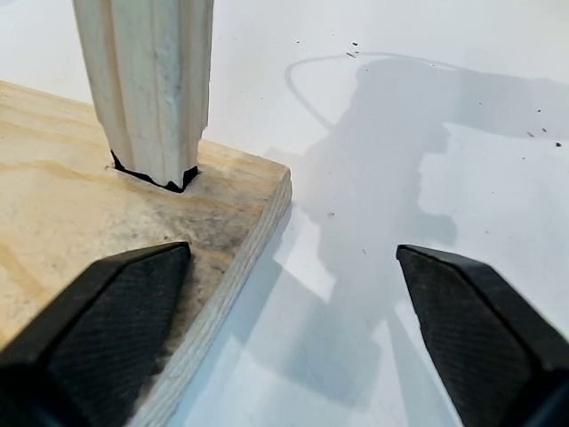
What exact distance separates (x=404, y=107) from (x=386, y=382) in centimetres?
17.5

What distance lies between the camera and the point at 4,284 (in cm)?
8.3

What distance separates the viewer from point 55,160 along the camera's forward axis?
0.120 meters

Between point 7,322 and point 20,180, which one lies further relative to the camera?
point 20,180

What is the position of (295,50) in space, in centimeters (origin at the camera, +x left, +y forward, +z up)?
(-0.5, 22.7, 15.3)

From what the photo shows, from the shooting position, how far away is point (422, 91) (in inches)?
7.83

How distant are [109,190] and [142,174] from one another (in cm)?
1.5

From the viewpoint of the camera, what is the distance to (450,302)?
0.231 feet

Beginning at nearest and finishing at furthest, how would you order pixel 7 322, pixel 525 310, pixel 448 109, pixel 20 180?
pixel 525 310 < pixel 7 322 < pixel 20 180 < pixel 448 109

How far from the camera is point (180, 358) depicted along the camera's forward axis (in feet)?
0.272

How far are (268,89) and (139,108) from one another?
4.95 inches

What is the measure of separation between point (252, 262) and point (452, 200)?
112 millimetres

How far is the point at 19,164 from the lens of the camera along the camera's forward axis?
11.8cm

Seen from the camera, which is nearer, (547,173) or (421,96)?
(547,173)

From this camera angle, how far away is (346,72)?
21.1 cm

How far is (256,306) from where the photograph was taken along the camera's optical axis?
112mm

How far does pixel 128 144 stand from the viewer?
0.349 feet

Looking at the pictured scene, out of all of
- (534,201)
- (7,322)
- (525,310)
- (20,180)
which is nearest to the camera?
(525,310)

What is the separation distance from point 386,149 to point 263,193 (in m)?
0.098

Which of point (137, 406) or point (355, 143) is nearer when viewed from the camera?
point (137, 406)

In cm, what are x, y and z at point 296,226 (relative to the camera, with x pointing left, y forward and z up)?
(-0.3, 13.5, 0.3)

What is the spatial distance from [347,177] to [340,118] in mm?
54

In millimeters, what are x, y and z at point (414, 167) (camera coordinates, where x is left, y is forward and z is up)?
(-74, 159, 38)
